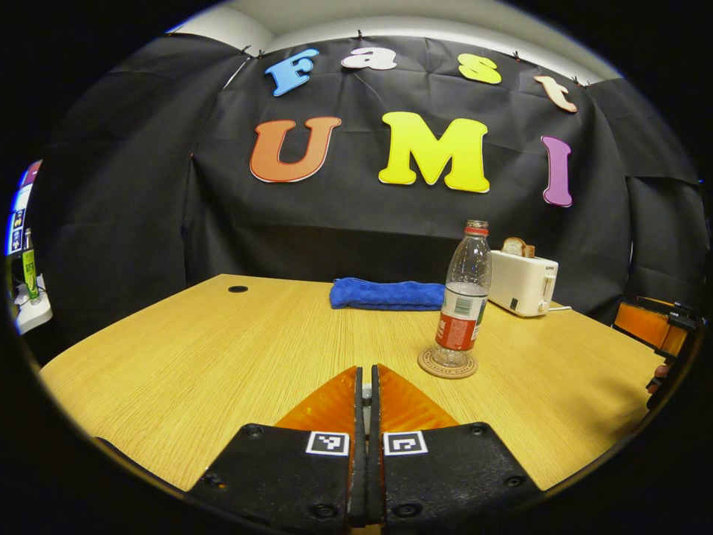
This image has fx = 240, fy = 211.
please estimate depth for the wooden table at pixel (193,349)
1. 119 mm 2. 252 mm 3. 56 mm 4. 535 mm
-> 2. 252 mm
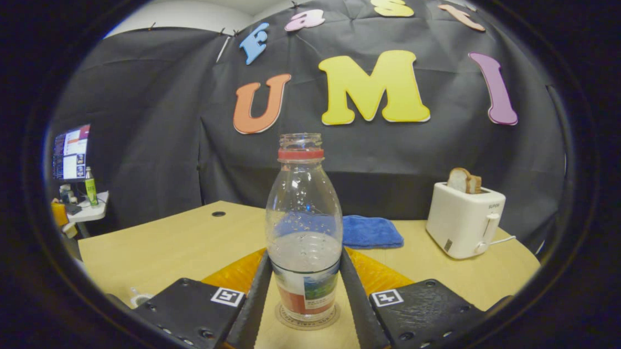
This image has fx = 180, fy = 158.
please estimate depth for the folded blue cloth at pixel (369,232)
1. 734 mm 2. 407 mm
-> 2. 407 mm
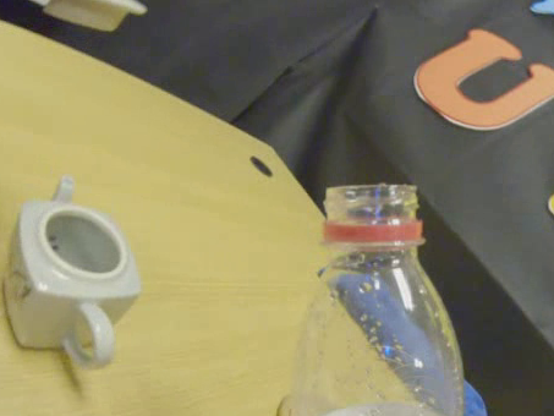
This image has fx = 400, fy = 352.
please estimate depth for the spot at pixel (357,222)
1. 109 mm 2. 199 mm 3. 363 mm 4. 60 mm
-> 1. 109 mm
